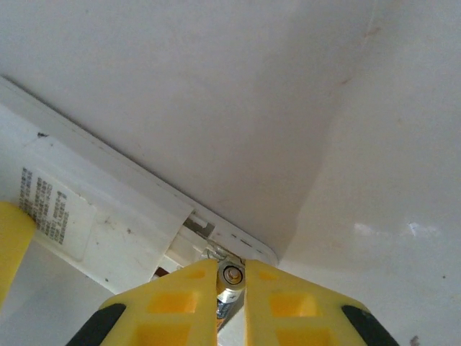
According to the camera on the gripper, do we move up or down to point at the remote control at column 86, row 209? Shift up, then it points at the remote control at column 86, row 209.
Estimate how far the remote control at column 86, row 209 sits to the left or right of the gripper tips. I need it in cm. 4.9 centimetres to the left, more or less.
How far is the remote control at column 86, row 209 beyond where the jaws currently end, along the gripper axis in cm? The remote control at column 86, row 209: 0.9 centimetres.
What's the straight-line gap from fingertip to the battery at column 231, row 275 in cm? My estimate: 0.6 centimetres.
